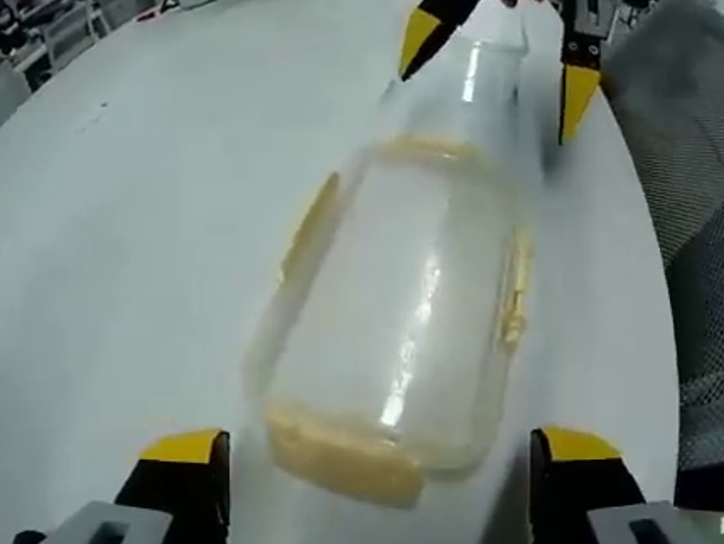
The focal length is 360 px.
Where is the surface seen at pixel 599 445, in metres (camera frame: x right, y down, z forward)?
(0.071, 0.054, 0.082)

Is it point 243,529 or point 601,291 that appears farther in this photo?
point 601,291

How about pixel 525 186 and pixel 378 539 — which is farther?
pixel 525 186

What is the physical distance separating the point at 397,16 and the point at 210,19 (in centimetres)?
38.6

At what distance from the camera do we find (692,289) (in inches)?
6.15

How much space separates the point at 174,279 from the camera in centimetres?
18.9

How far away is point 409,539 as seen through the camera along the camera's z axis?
11.1 cm

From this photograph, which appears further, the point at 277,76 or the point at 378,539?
the point at 277,76

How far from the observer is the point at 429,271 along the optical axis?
17.8 centimetres

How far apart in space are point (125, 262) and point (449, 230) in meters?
0.21

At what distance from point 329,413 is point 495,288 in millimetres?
99

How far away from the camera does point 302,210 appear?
0.21m

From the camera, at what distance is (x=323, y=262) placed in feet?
0.61

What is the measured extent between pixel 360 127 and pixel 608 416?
24.4 centimetres

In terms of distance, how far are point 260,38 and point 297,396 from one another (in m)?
0.46

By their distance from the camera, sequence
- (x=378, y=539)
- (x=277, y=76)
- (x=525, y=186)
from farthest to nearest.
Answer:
(x=277, y=76)
(x=525, y=186)
(x=378, y=539)

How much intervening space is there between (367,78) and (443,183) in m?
0.16

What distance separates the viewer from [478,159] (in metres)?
0.22

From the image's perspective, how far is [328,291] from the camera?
17.6 cm

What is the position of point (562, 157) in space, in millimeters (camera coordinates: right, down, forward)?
(146, -84, 223)

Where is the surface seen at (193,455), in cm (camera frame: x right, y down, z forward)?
(-5.0, 5.3, 8.6)

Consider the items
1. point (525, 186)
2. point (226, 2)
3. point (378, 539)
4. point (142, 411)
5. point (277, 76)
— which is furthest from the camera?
point (226, 2)

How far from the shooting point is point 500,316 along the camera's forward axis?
16.1 cm
